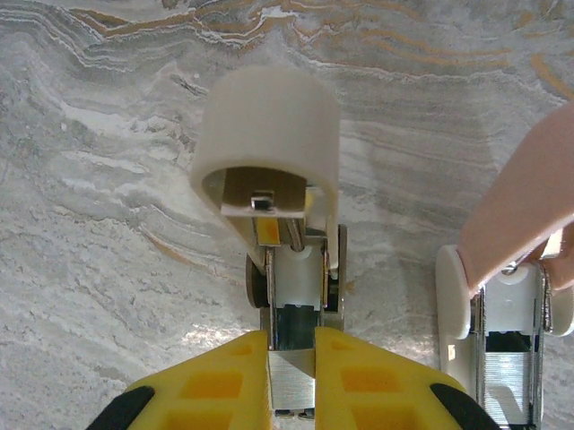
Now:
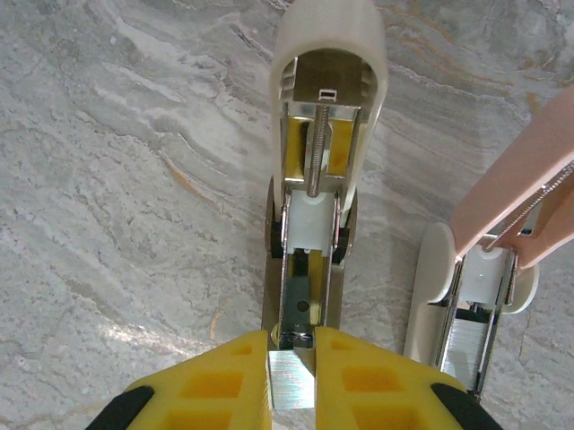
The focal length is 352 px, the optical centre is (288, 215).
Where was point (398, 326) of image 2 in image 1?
[430, 355]
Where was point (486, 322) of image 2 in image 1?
[526, 350]
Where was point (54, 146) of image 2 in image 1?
[44, 245]
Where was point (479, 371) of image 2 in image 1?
[530, 402]
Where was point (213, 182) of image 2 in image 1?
[198, 246]
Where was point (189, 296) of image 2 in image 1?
hidden
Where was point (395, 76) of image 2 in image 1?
[363, 81]
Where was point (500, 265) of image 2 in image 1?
[530, 286]
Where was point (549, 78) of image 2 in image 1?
[557, 28]
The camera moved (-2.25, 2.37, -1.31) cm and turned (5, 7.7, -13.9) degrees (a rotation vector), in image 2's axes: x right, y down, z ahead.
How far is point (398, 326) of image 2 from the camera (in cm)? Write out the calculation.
Match in image 1: (430, 355)
Lens distortion: small
With the camera's turn undone = (430, 355) rotated by (-5, -7.7, 13.9) degrees = (342, 411)
Shift in y = 411 - 326 = 85 px
Pixels from centre = 411 - 215 = 196 px
Depth = (focal length * move down - pixels from centre * move ahead) / shift = (352 * 2.37 - 196 * (-1.31)) / 85 = (834.24 - (-256.76)) / 85 = 1091 / 85 = 12.8 cm
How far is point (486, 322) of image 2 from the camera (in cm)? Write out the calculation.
Match in image 1: (526, 350)
Lens distortion: small
With the camera's turn undone = (526, 350) rotated by (-5, -7.7, 13.9) degrees = (431, 422)
Shift in y = 422 - 322 = 100 px
Pixels from centre = 422 - 215 = 207 px
Depth = (focal length * move down - pixels from centre * move ahead) / shift = (352 * 2.37 - 207 * (-1.31)) / 100 = (834.24 - (-271.17)) / 100 = 1105.41 / 100 = 11.1 cm
